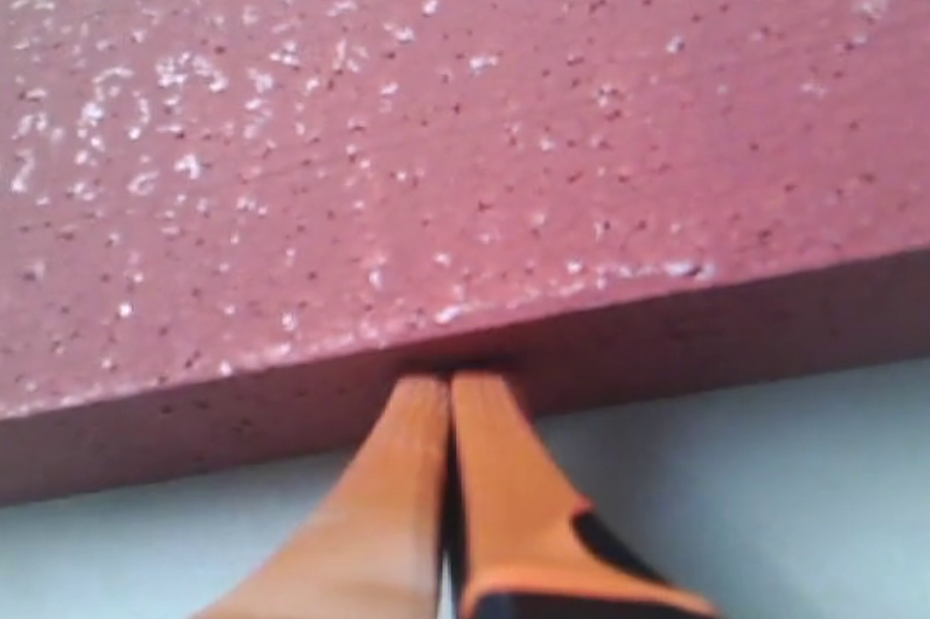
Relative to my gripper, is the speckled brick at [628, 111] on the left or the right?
right
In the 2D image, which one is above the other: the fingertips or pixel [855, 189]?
pixel [855, 189]
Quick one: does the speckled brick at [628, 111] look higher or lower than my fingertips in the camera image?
higher
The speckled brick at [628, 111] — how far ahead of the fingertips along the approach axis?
around 0.014 m
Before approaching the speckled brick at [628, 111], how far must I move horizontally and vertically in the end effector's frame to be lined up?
0.024 m right, 0.043 m up
